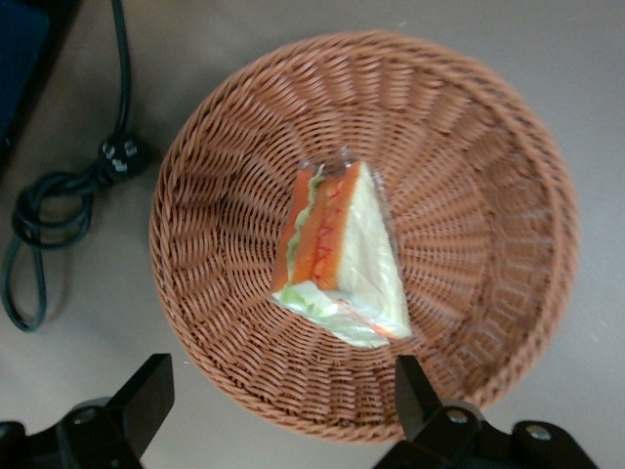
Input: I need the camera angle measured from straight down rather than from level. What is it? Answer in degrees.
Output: 14
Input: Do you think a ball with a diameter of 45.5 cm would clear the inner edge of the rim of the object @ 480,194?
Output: no
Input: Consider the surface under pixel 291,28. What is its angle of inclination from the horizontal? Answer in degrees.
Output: 0
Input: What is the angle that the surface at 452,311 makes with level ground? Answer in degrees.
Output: 7
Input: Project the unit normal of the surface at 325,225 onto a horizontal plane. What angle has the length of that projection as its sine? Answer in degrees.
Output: 67
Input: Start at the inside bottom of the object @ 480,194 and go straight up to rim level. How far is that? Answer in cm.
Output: 4.7
